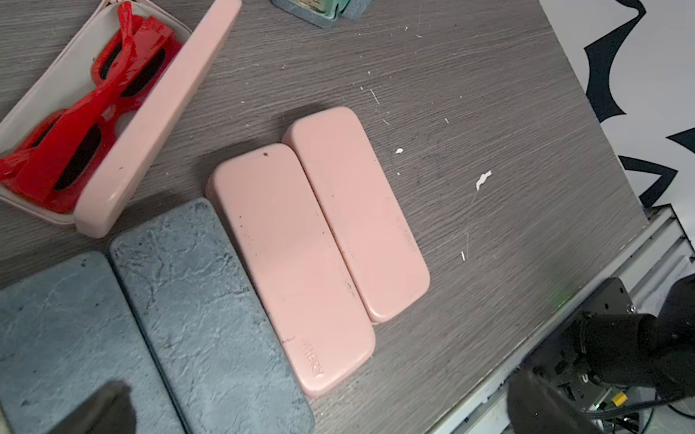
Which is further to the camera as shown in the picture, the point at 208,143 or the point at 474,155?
the point at 474,155

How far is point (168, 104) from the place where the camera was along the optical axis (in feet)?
0.68

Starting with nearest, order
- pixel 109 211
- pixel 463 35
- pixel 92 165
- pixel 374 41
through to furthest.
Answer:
pixel 109 211 < pixel 92 165 < pixel 374 41 < pixel 463 35

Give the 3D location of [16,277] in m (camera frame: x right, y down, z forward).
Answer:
(-0.194, 0.033, 0.221)

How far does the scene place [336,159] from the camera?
1.044ft

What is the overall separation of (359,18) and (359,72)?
0.209 feet

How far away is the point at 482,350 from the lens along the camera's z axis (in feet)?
1.30

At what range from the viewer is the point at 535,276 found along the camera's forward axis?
45.6 cm

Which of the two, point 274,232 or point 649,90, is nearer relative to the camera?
point 274,232

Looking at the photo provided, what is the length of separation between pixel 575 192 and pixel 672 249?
0.670 ft

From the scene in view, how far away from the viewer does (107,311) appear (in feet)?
0.70

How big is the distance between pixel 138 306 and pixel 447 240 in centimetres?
28.3

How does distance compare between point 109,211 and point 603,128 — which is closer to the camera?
point 109,211

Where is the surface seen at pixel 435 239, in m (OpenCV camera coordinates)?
(0.083, 0.018, 0.395)

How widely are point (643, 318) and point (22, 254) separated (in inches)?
20.13

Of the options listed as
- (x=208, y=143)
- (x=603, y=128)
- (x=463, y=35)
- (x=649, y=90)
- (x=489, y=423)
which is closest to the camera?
(x=208, y=143)

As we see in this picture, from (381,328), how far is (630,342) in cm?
24.1

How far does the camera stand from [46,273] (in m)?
0.20

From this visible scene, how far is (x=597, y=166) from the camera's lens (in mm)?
576

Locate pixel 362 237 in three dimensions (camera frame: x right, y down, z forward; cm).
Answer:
(1.1, 1.4, 31.6)

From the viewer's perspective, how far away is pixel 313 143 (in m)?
0.31

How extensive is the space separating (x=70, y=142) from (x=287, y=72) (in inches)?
7.28

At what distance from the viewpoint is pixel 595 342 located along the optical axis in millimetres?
432
